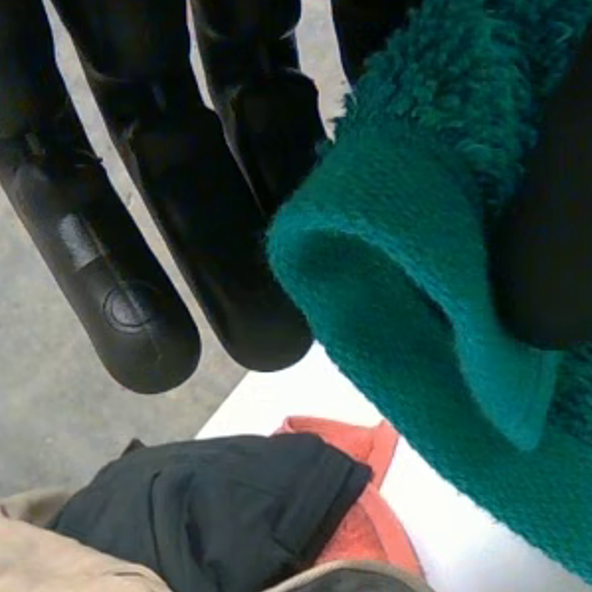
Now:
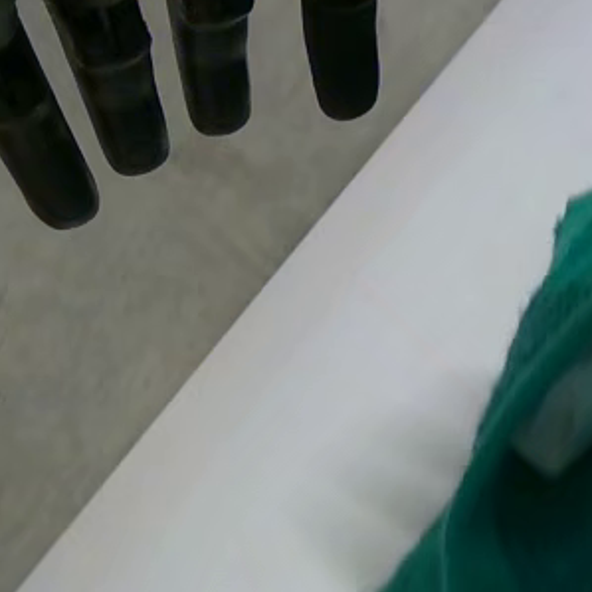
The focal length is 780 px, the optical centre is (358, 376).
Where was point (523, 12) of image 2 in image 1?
out of view
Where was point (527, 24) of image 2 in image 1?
out of view
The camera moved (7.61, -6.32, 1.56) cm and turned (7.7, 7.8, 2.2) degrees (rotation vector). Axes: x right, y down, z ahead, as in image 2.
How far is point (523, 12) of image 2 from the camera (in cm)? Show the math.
In image 1: out of view, so can't triangulate
Depth ≈ 59.8 cm
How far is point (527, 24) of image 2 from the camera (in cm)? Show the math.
In image 1: out of view, so can't triangulate
Depth ≈ 56.1 cm
